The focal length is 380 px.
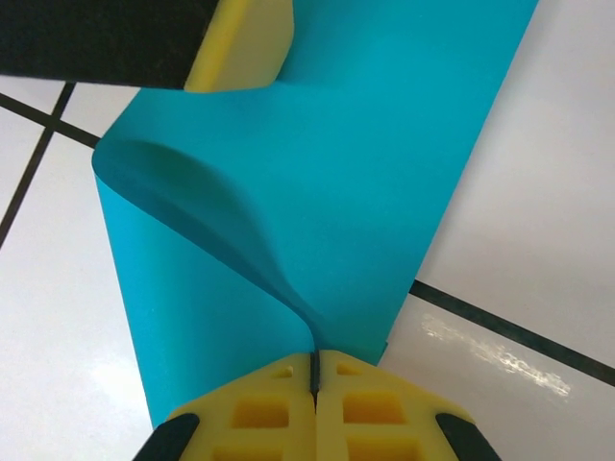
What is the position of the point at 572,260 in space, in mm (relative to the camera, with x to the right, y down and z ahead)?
(66, 6, 93)

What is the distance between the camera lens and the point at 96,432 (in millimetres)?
109

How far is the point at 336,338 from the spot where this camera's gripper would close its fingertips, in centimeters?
1.0

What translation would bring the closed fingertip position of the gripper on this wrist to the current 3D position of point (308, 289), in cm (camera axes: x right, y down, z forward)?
(-0.2, -2.0, 0.6)

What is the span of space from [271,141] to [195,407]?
0.067 m

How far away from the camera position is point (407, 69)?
98mm

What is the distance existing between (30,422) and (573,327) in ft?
0.501

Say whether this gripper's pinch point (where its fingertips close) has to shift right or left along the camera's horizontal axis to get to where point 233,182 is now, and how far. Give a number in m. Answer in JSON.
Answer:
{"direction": "left", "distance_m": 0.022}

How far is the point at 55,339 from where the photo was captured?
113mm

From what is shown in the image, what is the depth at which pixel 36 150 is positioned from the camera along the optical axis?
119mm

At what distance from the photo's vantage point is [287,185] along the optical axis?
0.101 m

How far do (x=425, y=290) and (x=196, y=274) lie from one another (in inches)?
2.38

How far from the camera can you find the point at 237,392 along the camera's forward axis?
0.233ft

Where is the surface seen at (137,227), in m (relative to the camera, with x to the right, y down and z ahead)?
(-0.047, -0.002, 0.105)

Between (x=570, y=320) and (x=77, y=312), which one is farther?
(x=77, y=312)

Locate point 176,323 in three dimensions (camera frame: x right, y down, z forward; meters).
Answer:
(-0.035, 0.024, 0.101)

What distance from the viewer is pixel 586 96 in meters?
0.095

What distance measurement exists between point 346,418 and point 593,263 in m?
0.072

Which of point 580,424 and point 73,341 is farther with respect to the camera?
point 73,341

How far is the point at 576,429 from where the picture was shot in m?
0.090

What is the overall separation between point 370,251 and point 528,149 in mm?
48

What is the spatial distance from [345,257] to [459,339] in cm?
3.5

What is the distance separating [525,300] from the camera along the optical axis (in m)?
0.094

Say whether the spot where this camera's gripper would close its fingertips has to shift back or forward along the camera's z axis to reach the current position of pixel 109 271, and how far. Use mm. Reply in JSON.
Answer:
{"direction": "forward", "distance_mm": 19}
